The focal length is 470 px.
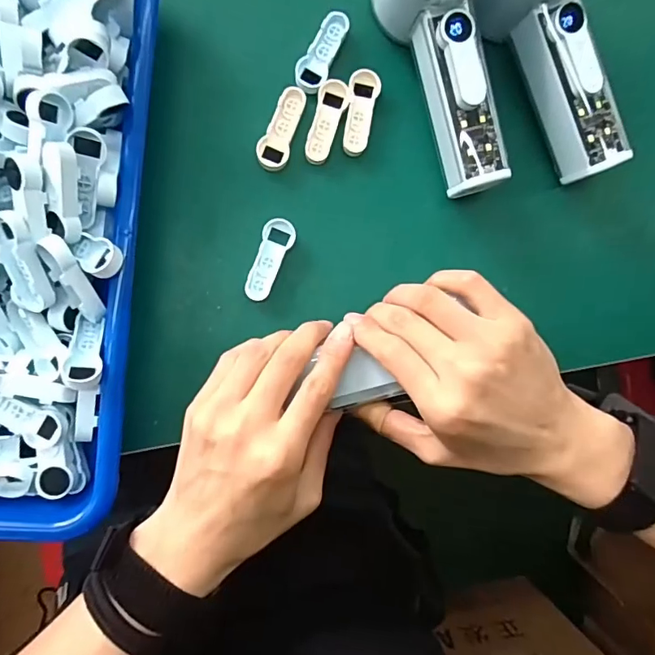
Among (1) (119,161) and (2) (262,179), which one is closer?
(1) (119,161)

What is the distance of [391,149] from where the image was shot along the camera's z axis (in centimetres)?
29.5

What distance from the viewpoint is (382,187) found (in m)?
0.296

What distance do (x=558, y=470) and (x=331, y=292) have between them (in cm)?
15.9

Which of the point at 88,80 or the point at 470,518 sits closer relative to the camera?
the point at 88,80

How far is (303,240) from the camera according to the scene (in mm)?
293

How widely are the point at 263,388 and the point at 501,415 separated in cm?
11.3

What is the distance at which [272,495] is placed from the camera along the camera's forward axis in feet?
0.712

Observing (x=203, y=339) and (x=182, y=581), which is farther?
(x=203, y=339)

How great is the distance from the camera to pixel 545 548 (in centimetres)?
109.9

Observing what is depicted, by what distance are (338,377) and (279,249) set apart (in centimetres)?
9.2

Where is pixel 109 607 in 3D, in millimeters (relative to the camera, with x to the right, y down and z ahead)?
(-100, 128, 216)

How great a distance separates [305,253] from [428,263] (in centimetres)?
8.0

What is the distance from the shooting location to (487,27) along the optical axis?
0.952ft

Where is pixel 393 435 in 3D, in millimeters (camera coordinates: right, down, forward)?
(36, 60, 258)

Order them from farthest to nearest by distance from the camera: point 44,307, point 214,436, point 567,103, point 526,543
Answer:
point 526,543, point 567,103, point 44,307, point 214,436

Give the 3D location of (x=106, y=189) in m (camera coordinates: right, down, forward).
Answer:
(-0.117, -0.073, 0.248)

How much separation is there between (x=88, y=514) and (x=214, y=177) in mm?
200

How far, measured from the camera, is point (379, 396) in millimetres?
266

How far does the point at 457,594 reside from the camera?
40.88 inches

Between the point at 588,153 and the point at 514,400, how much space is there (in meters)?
0.163

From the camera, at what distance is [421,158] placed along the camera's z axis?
29.6 centimetres

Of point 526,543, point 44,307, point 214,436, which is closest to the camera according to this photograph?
point 214,436
